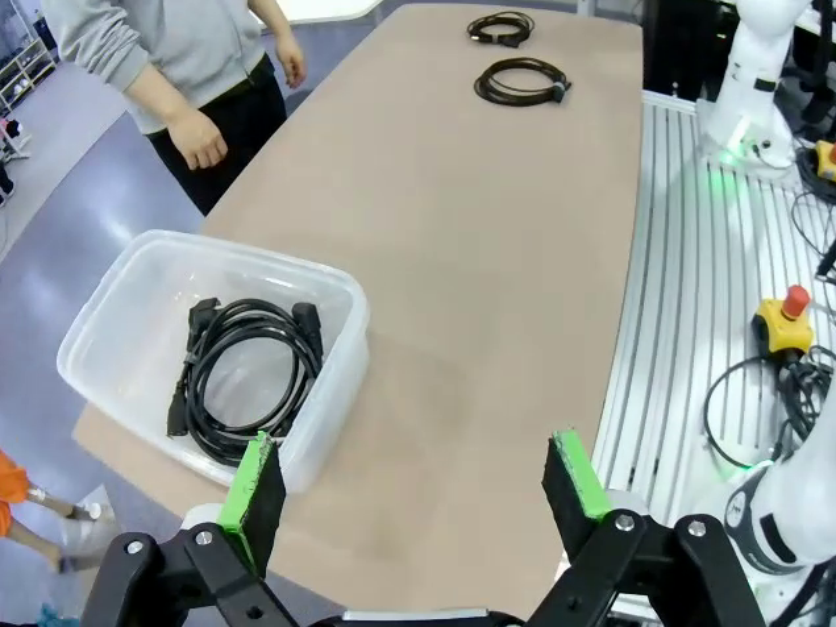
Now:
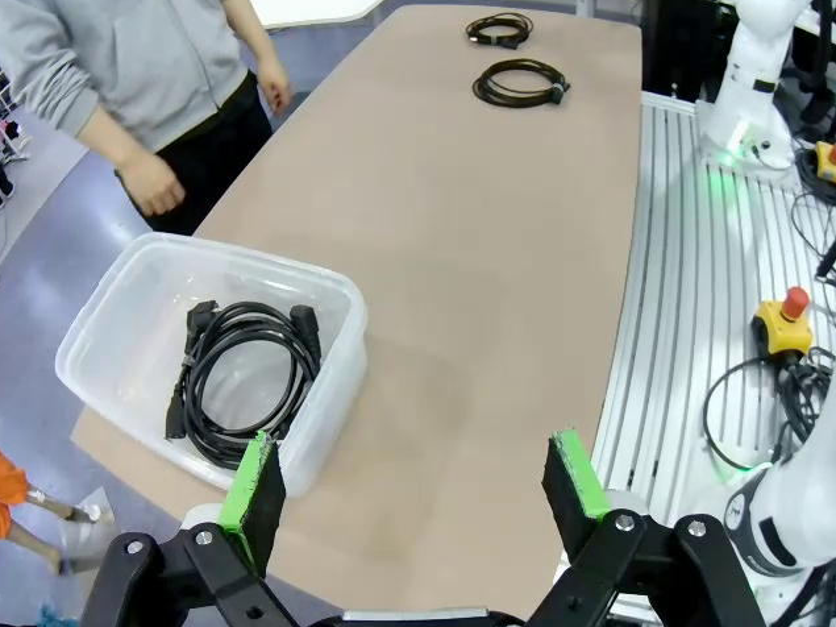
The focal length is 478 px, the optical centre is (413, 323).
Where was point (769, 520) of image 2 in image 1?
[770, 517]
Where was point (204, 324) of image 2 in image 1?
[206, 322]
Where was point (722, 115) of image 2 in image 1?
[722, 114]
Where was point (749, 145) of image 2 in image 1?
[750, 144]
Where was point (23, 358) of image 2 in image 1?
[23, 357]
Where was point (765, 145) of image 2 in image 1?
[766, 144]
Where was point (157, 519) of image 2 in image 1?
[158, 518]
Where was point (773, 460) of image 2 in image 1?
[774, 458]
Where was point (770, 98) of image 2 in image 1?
[771, 97]
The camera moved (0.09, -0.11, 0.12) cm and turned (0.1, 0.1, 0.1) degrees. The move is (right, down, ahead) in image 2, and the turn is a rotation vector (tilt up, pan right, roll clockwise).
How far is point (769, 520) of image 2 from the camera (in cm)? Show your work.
In image 1: (770, 517)
Lens distortion: too large to triangulate
Depth ≈ 31.8 cm
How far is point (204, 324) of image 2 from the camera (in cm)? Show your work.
In image 1: (206, 322)
Lens distortion: too large to triangulate
Depth ≈ 51.1 cm
